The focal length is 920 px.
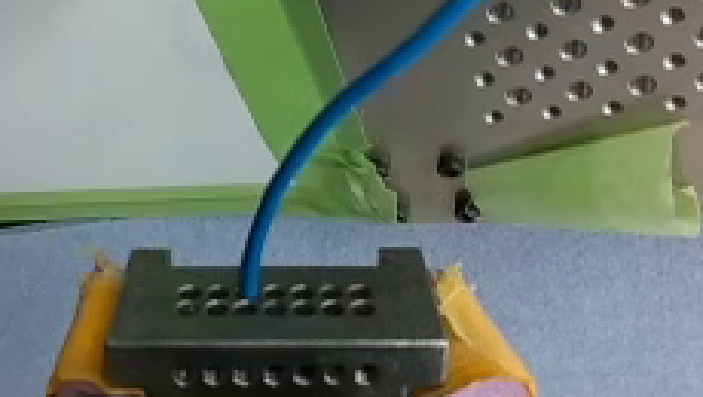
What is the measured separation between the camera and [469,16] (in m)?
0.311

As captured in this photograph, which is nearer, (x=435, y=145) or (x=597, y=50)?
(x=597, y=50)

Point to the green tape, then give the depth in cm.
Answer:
[249,10], 32.1 cm

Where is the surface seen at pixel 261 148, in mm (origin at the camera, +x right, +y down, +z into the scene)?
(-39, -22, 392)

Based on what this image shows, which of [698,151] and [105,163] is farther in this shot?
[105,163]

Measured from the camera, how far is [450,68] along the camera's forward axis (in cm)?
33.1

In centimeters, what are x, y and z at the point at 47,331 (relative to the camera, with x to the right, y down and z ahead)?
(-17.6, 7.7, 52.2)

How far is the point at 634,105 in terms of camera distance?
33.3 cm

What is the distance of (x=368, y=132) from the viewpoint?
368 millimetres

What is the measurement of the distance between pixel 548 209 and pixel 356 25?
0.112 m

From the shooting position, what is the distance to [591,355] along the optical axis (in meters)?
0.509

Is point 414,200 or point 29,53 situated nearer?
point 29,53

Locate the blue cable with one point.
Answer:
[438,25]

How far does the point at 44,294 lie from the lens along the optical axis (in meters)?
0.505

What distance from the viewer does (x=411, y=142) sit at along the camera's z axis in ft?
1.208

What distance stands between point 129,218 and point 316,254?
98 mm

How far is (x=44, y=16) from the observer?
34.2 cm

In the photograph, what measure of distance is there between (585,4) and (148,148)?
0.200 m

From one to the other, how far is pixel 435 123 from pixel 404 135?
1.4cm
